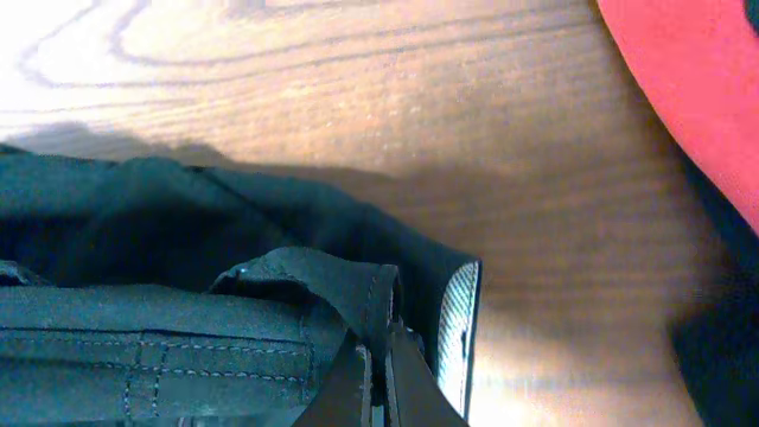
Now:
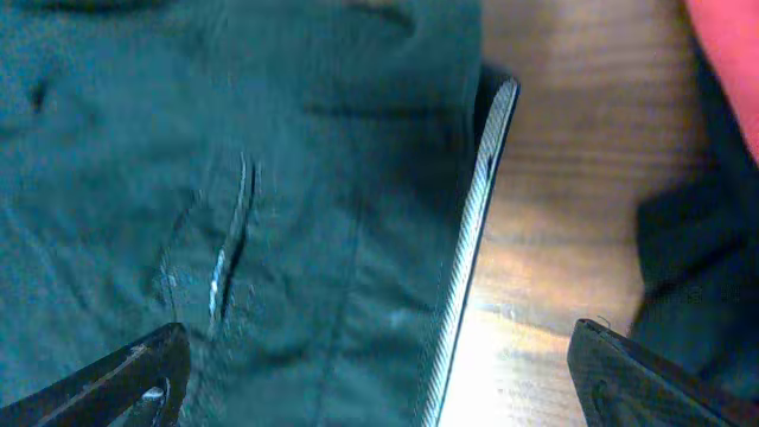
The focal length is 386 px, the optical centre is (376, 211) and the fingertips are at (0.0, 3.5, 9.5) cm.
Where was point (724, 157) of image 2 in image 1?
[745, 265]
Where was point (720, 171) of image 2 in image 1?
[751, 283]
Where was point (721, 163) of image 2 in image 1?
[745, 272]
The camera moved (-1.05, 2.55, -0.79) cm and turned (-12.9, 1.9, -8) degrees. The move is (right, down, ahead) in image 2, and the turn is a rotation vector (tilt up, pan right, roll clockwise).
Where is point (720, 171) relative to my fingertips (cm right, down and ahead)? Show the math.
Same point in image 1: (751, 283)
Lens distortion: small
Corrected for the turn = (751, 283) rotated by (12.9, -1.9, 8) degrees = (710, 242)
Shift in y = 242 − 171 = 71 px
Pixels from centre = 242 − 211 = 31 px
Depth = (focal length × move down − pixels from centre × move ahead) ÷ shift = (386 × 2.55 − 31 × (-0.79)) ÷ 71 = (984.3 − (-24.49)) ÷ 71 = 1008.79 ÷ 71 = 14.2 cm
Right of the camera = (x − centre x) × depth ÷ focal length = (720 − 376) × 14.2 ÷ 386 = 12.7 cm
Down from the camera = (y − centre y) × depth ÷ focal length = (171 − 211) × 14.2 ÷ 386 = -1.5 cm
Offset = (right, down, depth) − fingertips = (12.7, -1.5, 14.2) − (0.0, 3.5, 9.5) = (12.7, -5.0, 4.7) cm
If I closed now, would that point be between the fingertips? no
